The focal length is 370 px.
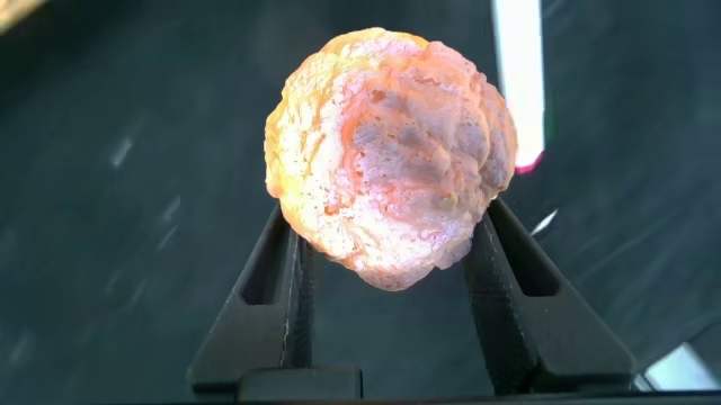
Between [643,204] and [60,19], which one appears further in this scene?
[643,204]

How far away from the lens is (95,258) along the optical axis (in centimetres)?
18.7

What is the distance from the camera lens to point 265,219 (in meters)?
0.203

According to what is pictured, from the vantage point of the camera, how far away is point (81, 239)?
7.21 inches

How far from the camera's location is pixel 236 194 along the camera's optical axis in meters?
0.196

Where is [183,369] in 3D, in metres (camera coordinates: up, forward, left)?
(-0.100, 0.215, 0.101)

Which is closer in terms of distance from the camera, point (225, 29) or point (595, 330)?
point (595, 330)

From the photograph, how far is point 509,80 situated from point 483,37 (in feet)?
0.101

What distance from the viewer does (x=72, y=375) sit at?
0.201m

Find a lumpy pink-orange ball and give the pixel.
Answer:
[391,152]

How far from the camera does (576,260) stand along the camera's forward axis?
0.268 metres

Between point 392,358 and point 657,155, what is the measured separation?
0.788 ft

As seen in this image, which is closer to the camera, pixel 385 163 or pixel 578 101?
pixel 385 163

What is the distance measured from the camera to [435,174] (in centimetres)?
7.5

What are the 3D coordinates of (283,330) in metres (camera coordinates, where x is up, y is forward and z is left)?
(-0.025, 0.071, 0.014)

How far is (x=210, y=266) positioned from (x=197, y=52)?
0.112 m

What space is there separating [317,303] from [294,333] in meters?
0.151

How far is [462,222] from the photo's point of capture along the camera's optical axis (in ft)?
0.262
